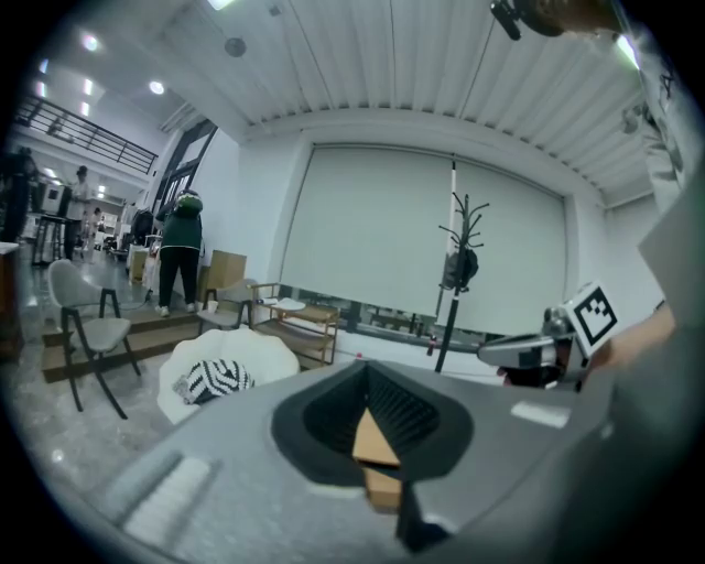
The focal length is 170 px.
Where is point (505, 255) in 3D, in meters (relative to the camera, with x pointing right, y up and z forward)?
(1.498, 0.224, 1.406)

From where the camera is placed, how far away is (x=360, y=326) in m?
1.77

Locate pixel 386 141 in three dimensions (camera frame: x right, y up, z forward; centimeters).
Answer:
(28.5, 154.6, 158.2)

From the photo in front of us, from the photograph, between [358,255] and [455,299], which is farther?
[358,255]

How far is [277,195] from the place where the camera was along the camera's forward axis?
5.169 ft

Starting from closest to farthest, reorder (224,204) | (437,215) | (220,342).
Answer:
(220,342) → (437,215) → (224,204)

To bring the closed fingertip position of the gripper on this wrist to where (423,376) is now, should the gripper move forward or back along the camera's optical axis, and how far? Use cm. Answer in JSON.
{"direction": "back", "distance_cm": 3.0}

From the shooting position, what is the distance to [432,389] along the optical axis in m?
0.07

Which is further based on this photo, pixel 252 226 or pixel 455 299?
pixel 252 226

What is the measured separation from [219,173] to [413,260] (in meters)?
2.90

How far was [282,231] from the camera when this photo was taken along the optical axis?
5.439 ft

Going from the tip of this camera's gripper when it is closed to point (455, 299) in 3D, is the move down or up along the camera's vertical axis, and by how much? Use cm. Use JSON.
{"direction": "down", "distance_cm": 9.9}

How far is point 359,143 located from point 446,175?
1.06m

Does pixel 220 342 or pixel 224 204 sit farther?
pixel 224 204

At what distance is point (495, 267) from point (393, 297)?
1101 millimetres

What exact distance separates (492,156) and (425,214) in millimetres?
1121

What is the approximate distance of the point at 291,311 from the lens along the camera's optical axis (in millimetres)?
1129

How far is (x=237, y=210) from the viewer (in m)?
1.66

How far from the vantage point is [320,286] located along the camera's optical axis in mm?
1688

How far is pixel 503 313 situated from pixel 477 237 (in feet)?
2.77

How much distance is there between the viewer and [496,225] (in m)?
1.42

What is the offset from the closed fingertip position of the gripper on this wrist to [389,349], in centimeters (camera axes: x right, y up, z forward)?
(25.6, -63.0, 135.0)

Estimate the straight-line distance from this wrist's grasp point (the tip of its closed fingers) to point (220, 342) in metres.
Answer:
1.33

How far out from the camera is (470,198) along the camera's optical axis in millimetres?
1468

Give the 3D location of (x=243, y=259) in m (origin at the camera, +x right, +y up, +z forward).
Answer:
(-1.300, 0.191, 1.619)

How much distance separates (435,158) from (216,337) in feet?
8.58

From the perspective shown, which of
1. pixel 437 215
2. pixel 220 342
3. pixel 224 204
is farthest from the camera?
pixel 224 204
